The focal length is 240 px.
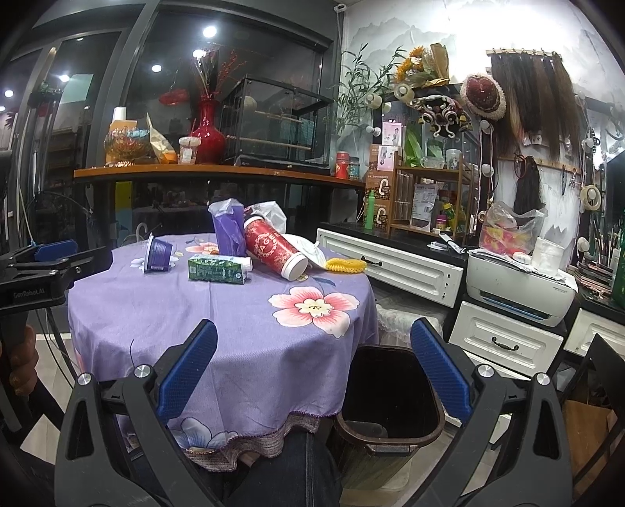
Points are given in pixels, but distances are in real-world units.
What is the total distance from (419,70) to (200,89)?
125.4 cm

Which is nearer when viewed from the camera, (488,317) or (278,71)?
(488,317)

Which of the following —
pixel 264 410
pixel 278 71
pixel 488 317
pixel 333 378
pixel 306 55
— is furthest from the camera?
pixel 306 55

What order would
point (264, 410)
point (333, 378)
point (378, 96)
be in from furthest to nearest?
point (378, 96)
point (333, 378)
point (264, 410)

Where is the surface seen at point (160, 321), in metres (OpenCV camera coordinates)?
(-0.227, 0.103, 0.294)

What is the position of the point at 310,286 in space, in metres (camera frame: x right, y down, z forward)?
(-0.006, 0.071, 0.502)

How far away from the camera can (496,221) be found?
0.64m

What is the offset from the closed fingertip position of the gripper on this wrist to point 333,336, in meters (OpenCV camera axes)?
(0.030, 0.088, 0.211)

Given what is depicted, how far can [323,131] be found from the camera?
1586mm

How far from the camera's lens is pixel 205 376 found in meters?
0.24

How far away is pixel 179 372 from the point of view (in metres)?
0.07

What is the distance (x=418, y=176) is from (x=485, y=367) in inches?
47.08

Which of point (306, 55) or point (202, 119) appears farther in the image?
point (306, 55)

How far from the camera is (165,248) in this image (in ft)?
1.55

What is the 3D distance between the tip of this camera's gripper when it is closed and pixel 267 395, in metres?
0.21

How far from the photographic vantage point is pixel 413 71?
1.02 metres

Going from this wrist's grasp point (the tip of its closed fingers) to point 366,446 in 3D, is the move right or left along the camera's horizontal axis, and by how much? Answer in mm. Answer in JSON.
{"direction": "right", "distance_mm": 86}

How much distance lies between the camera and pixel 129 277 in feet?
1.37

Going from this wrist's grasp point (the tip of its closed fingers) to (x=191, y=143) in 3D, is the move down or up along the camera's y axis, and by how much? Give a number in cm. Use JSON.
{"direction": "up", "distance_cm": 49.6}

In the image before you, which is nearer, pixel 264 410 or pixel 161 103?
pixel 264 410

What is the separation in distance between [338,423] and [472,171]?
44.54 inches

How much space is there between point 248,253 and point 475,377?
0.63m

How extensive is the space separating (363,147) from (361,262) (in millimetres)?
1180

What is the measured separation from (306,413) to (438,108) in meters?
1.28

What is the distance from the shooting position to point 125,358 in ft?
0.71

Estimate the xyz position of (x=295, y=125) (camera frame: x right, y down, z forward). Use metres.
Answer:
(-0.133, -0.942, 1.606)

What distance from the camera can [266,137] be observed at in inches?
49.23
